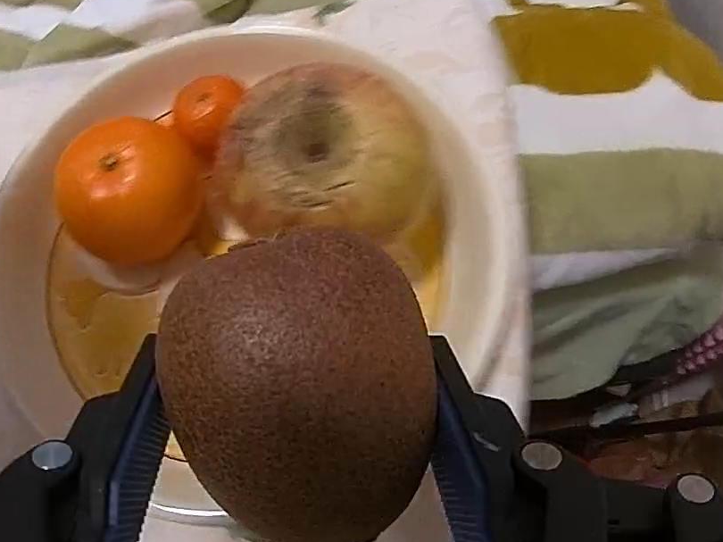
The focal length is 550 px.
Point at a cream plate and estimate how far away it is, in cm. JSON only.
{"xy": [145, 83], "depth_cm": 23.9}
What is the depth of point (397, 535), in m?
0.160
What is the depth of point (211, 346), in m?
0.093
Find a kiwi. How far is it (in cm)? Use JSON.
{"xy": [293, 345], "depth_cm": 9.0}
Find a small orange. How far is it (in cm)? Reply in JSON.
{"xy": [124, 179], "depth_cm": 18.6}
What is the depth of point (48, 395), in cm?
17.7
